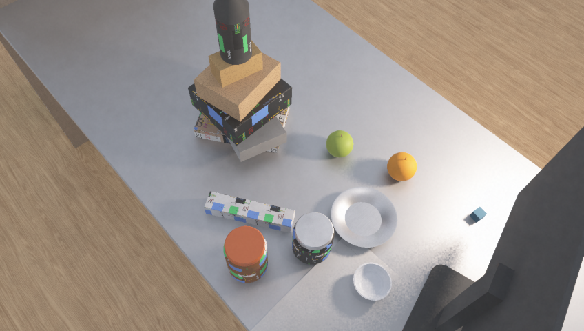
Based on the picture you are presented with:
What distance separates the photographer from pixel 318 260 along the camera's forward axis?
96.9 cm

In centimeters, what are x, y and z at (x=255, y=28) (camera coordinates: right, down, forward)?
(-11.1, -41.1, 136.9)

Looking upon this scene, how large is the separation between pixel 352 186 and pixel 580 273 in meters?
0.533

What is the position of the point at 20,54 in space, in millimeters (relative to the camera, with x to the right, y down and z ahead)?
(-771, -314, 1292)

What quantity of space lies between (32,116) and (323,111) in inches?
60.17

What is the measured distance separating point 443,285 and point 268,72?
0.597 metres

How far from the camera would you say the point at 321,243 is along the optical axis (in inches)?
36.10

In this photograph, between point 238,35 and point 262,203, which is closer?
point 238,35

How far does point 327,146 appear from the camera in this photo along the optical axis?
1.113m

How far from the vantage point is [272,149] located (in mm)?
1131

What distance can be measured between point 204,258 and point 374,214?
0.400 metres

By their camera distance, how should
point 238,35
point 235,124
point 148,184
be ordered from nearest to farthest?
point 238,35
point 235,124
point 148,184

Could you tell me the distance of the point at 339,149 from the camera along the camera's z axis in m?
1.095

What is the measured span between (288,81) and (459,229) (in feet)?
1.938

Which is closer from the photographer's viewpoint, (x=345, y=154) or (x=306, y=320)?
(x=306, y=320)

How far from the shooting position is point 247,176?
1105 millimetres

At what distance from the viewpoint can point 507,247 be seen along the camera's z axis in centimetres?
82.9

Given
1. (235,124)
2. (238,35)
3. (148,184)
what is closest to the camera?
(238,35)

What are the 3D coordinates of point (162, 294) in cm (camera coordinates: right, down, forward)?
(-47.7, 47.5, 167.2)

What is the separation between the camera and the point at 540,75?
7.476ft

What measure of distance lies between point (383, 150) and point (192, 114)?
50.5 centimetres

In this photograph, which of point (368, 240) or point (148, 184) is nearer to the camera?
point (368, 240)

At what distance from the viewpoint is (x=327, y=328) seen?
92.5cm
